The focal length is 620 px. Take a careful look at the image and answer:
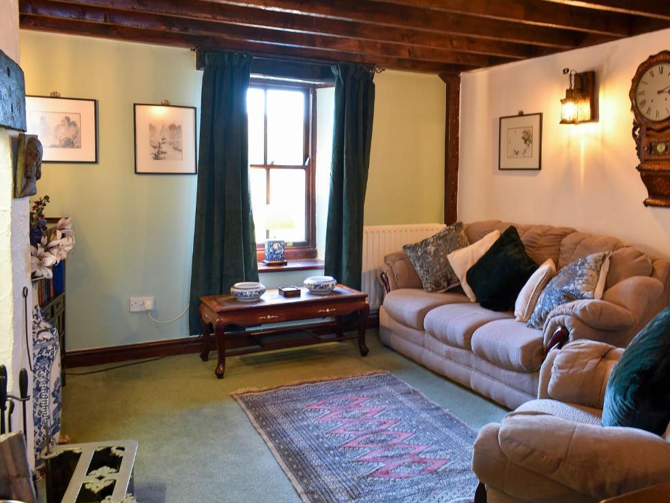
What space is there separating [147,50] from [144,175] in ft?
2.94

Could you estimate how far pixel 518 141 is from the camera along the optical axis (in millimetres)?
5022

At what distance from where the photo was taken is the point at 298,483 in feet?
9.05

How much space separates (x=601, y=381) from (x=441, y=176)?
11.3 ft

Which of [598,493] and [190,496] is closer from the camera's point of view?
[598,493]

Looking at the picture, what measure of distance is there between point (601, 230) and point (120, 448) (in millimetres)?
3441

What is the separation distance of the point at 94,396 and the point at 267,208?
6.15 ft

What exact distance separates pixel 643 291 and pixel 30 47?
13.5 feet

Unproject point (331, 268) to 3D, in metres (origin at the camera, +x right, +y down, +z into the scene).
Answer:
(-0.03, 0.14, 5.15)

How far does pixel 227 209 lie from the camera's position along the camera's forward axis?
15.1ft

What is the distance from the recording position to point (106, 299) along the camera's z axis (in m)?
4.47

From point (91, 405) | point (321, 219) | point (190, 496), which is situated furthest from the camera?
point (321, 219)

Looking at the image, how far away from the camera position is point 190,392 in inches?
154

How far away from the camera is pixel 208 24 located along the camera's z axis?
4.19 meters

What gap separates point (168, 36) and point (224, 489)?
313 cm

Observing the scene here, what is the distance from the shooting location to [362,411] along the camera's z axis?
3.58 metres

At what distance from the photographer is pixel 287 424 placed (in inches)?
134

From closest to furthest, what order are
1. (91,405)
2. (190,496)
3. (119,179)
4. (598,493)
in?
(598,493) < (190,496) < (91,405) < (119,179)

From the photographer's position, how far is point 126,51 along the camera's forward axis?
173 inches

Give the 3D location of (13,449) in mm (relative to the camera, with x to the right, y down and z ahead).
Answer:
(-803, 494, 1545)

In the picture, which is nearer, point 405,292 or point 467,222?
point 405,292

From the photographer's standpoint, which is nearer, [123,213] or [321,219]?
[123,213]

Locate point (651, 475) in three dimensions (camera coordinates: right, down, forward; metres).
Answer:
(0.85, 0.60, 1.66)
